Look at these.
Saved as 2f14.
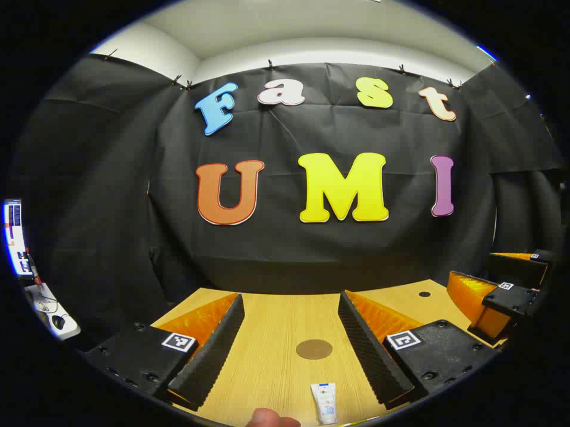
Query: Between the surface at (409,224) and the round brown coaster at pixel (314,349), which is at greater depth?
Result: the surface at (409,224)
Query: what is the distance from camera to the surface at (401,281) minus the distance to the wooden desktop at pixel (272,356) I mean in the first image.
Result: 12.6 in
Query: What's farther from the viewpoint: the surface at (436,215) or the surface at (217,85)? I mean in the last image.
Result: the surface at (217,85)
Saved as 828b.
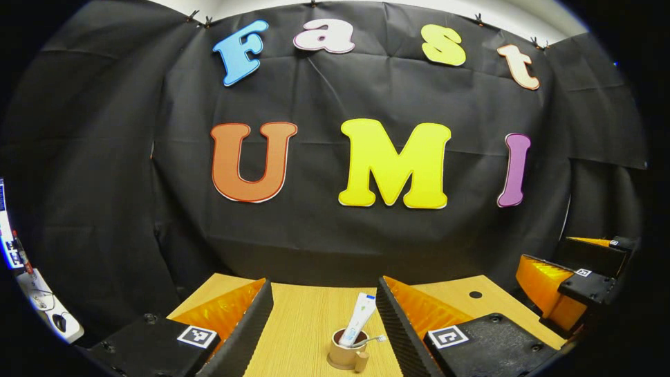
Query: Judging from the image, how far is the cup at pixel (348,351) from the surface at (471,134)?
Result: 30.5 in
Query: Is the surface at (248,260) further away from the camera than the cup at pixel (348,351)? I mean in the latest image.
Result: yes
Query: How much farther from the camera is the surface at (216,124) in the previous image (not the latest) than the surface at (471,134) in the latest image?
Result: 3.9 in
